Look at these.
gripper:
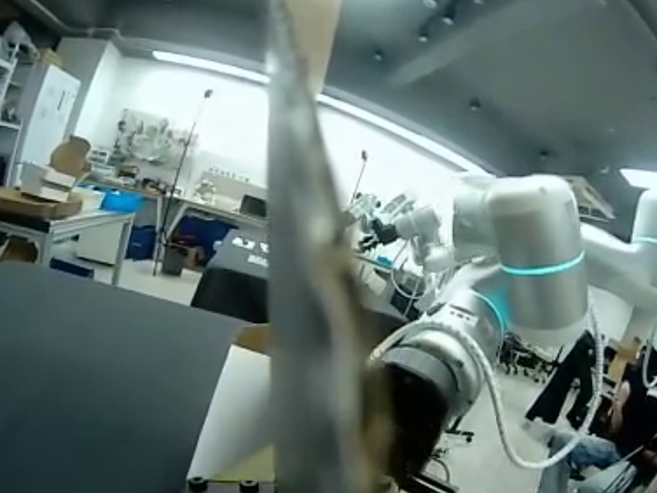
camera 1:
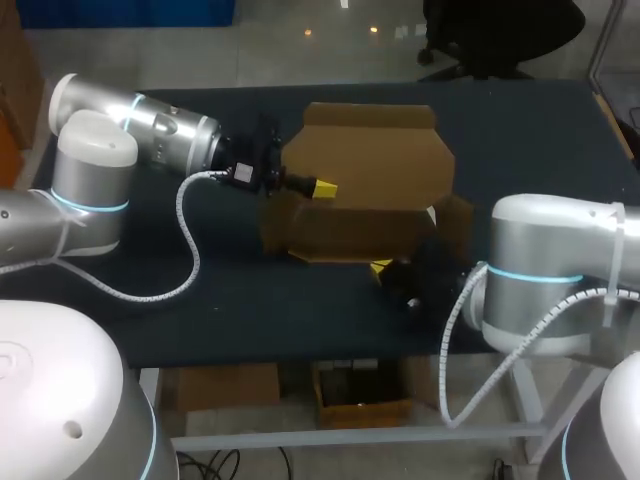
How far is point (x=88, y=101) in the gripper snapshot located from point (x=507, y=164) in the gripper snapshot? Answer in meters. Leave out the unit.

5.73

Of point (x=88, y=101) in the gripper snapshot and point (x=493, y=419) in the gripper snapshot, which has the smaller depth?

point (x=493, y=419) in the gripper snapshot

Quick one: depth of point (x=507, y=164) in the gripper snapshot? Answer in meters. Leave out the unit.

5.12

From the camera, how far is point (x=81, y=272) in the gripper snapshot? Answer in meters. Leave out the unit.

1.87

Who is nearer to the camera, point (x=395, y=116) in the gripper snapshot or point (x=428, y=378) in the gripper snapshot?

point (x=428, y=378) in the gripper snapshot

